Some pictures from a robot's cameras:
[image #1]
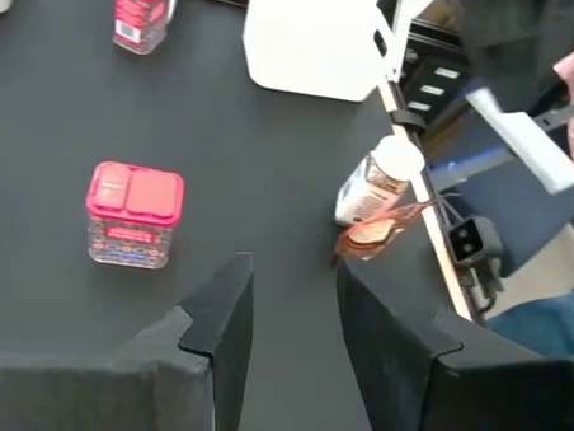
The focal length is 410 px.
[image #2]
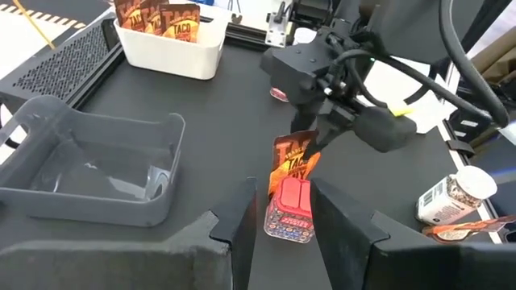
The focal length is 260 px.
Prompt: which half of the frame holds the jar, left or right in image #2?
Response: Right

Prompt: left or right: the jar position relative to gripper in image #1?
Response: Left

